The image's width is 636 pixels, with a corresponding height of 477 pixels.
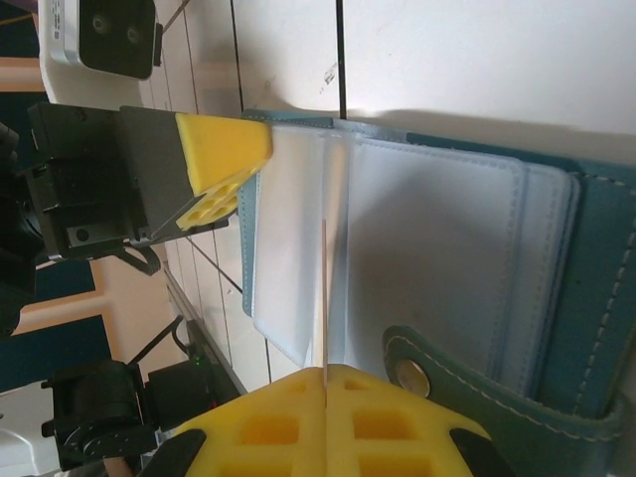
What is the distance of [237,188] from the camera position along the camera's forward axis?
0.599 ft

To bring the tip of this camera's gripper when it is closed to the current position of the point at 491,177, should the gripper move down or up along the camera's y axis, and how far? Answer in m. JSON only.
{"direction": "up", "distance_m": 0.047}

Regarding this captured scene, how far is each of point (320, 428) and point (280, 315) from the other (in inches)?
4.26

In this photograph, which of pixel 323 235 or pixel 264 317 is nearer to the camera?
pixel 323 235

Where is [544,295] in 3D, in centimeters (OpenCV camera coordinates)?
(4.2, 1.0, 7.2)

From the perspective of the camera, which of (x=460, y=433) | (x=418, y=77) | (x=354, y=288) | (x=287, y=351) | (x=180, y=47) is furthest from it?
(x=180, y=47)

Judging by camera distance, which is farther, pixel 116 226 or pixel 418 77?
pixel 116 226

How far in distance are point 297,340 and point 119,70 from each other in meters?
0.161

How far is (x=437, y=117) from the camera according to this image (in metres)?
0.099

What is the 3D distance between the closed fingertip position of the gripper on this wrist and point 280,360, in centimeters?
15.6

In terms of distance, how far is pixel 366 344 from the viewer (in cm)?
12.4

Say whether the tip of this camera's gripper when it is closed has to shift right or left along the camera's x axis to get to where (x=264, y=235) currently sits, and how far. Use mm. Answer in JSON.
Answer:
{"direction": "left", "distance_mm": 25}

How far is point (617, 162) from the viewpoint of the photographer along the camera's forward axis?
0.067 meters

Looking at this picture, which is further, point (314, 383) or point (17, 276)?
point (17, 276)

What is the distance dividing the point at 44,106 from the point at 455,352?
18.4 centimetres

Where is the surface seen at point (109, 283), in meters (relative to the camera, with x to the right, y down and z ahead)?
(-0.344, 0.068, 0.647)

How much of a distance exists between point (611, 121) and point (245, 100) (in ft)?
0.579

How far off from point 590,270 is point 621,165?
18 millimetres

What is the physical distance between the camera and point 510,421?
71 millimetres

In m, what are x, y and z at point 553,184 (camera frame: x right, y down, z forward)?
(0.041, -0.010, 0.067)

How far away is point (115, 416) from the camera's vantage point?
341 millimetres

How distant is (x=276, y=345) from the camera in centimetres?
17.9

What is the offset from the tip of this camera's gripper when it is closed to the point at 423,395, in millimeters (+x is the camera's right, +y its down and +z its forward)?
(22, 0, -5)

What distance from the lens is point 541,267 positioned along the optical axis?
0.234 feet

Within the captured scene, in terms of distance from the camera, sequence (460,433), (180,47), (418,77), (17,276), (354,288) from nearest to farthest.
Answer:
(460,433) < (418,77) < (354,288) < (17,276) < (180,47)

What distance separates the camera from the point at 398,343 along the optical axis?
0.095 metres

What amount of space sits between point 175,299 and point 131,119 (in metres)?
0.500
